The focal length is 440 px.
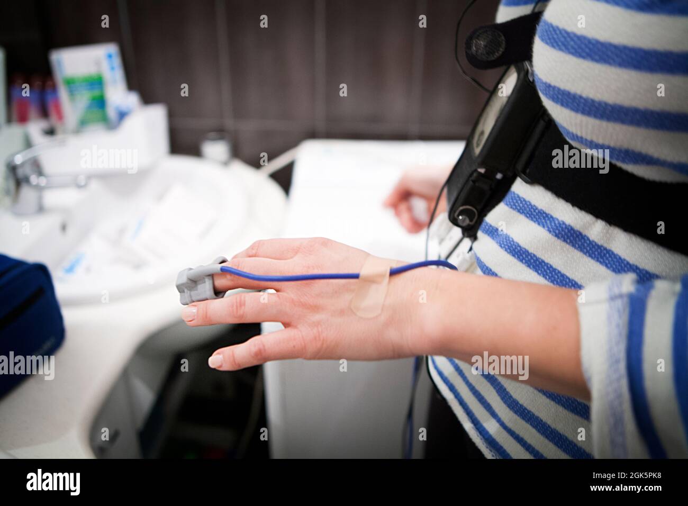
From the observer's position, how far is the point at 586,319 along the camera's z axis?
0.29 metres

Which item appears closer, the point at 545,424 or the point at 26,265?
the point at 545,424

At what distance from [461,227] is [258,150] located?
83 centimetres

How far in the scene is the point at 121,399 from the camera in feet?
2.17

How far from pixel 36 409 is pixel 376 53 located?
0.96 m

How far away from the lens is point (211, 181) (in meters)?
1.03

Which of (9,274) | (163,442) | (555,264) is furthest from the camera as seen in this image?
(163,442)

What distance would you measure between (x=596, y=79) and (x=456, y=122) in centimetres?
84

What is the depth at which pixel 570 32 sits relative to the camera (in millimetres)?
321

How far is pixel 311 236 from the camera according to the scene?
1.33 ft

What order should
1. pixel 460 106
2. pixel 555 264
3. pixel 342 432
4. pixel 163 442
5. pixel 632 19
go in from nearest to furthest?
pixel 632 19, pixel 555 264, pixel 342 432, pixel 163 442, pixel 460 106

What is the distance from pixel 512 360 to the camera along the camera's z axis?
1.09ft

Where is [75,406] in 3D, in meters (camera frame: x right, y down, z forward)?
(-0.31, 0.18, 0.51)

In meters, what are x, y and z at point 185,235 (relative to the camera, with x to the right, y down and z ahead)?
(-0.31, -0.04, 0.87)

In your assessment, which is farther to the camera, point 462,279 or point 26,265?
point 26,265

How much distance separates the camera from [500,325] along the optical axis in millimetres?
316

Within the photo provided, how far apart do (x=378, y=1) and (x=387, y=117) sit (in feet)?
0.85

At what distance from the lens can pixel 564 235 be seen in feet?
1.21

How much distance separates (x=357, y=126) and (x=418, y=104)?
17 cm

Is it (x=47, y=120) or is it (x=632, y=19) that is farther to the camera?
(x=47, y=120)

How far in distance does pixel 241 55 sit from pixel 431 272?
0.94 m

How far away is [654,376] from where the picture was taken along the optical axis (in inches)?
10.5

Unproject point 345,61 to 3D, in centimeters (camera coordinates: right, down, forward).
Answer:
(0, -46, 108)
